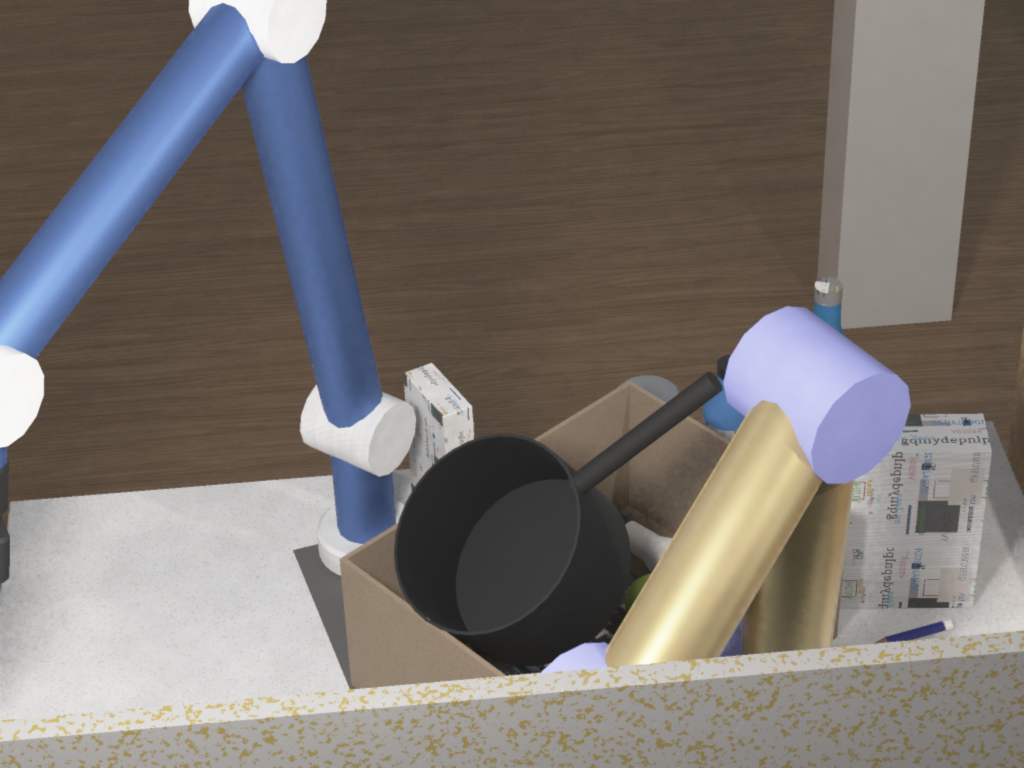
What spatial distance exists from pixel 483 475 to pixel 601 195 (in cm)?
219.8

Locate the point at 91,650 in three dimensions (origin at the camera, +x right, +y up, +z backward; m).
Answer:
(-0.435, -0.275, -2.472)

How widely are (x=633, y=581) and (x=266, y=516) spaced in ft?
1.382

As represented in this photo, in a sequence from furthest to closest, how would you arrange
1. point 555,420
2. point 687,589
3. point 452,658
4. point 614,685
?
point 555,420 → point 452,658 → point 687,589 → point 614,685

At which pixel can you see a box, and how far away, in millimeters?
(920, 518), 2413 millimeters

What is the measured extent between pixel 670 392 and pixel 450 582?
0.383 metres

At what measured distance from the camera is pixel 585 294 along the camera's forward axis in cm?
424.3

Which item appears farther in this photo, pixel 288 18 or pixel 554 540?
pixel 554 540

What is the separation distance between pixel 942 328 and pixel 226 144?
4.785 feet

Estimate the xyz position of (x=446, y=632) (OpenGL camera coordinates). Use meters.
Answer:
(-0.061, -0.232, -2.232)

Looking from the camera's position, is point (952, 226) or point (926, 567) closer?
point (926, 567)

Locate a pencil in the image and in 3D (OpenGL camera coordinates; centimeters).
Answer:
[918,632], at (41.6, -25.4, -244.7)

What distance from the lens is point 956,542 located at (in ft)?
7.980

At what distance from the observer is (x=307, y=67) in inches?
84.65

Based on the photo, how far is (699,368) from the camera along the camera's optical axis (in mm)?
4063

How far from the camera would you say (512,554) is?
2361mm

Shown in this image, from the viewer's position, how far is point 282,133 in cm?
216.4

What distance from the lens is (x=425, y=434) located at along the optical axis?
8.328 feet

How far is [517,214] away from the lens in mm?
4452
